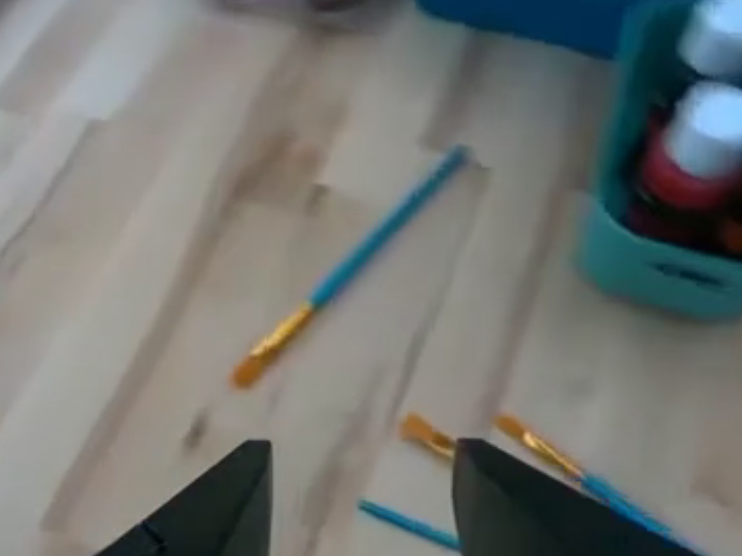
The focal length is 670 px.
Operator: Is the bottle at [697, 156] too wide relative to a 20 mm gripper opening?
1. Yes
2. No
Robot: 1
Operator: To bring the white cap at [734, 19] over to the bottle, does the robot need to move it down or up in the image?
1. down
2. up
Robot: 1
